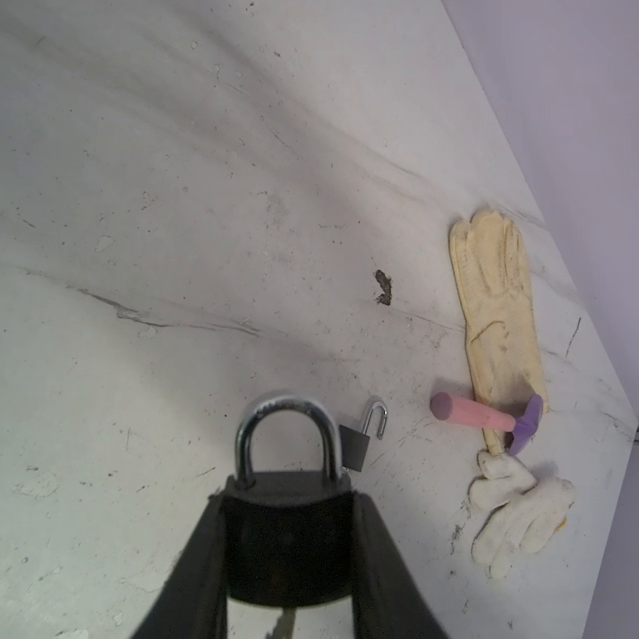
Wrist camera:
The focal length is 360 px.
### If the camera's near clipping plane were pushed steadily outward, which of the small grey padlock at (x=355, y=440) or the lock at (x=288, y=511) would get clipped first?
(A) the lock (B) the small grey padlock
(A)

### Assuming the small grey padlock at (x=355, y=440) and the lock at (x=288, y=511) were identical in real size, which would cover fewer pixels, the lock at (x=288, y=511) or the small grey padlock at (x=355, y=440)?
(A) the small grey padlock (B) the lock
(A)

